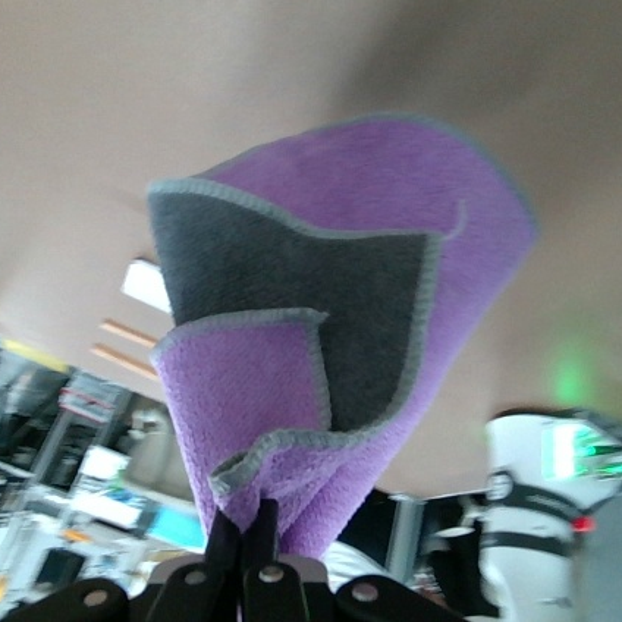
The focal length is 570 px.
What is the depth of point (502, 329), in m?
0.672
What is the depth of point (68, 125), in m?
0.585
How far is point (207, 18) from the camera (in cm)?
43.7
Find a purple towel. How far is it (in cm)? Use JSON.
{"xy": [336, 258], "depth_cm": 18.4}
